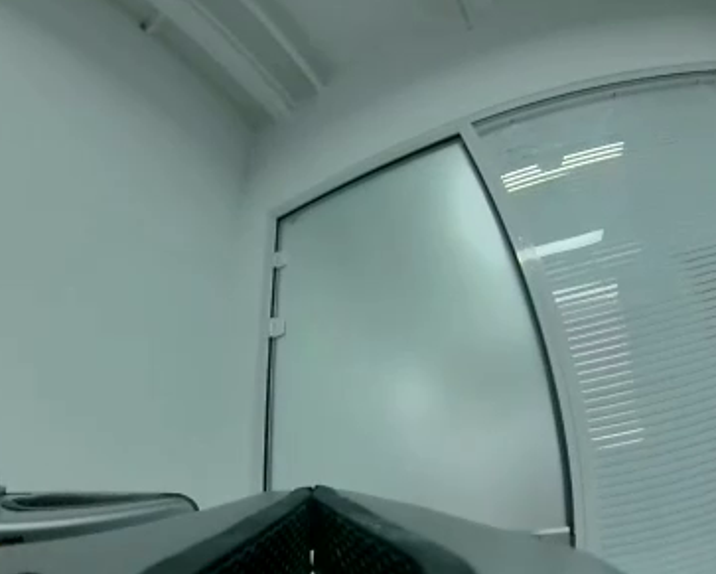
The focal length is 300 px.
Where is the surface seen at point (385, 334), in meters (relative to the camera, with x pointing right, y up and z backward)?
(0.087, -0.145, -0.915)

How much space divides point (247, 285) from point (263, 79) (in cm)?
134.7

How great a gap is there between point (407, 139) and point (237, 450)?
4.634ft

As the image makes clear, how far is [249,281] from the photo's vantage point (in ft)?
4.268

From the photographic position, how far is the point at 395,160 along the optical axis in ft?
4.082

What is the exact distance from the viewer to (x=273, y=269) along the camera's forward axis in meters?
1.281

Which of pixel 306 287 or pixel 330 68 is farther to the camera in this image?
pixel 330 68

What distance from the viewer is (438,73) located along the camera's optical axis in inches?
54.22

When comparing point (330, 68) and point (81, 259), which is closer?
point (81, 259)

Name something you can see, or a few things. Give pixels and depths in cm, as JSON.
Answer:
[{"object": "door pane", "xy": [407, 365], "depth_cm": 83.8}]

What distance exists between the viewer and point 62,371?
58.7 cm

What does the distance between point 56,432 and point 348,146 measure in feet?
5.247

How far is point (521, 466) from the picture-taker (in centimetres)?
59.4

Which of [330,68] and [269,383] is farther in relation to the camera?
[330,68]

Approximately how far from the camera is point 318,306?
3.558 feet

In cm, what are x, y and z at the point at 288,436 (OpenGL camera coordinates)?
(-22.3, -49.6, -88.7)

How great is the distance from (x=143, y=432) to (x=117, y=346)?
1.002 ft

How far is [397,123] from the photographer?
1.330 metres
